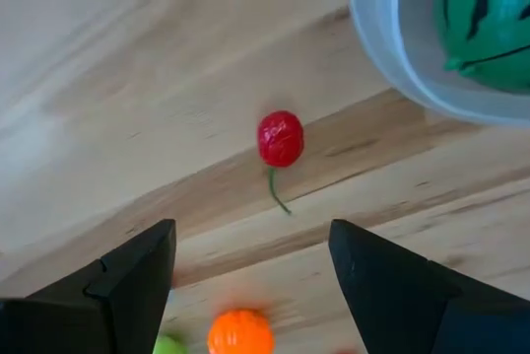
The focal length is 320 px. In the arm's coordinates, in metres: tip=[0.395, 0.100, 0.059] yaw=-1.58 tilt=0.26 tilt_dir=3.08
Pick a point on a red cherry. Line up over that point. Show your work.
Red cherry: at (280, 139)
Spot straight below the gripper: (252, 141)
Gap right in the image ≈ 0.011 m
Gap up in the image ≈ 0.010 m
Image right, in the arm's axes = (cos(yaw), sin(yaw)) = (cos(-1.58), sin(-1.58)) = (-0.009, -1.000)
Image up, in the arm's axes = (-sin(yaw), cos(yaw)) = (1.000, -0.009)
Move = gap right * image right + gap up * image up = 0.011 * (-0.009, -1.000) + 0.010 * (1.000, -0.009) = (0.010, -0.011) m
New position = tip + move = (0.395, 0.100) + (0.010, -0.011) = (0.405, 0.089) m
Distance to move = sqrt(0.010^2 + (-0.011)^2) = 0.015 m
Lined up to begin with (within 0.02 m)? 0.015 < 0.02, so yes
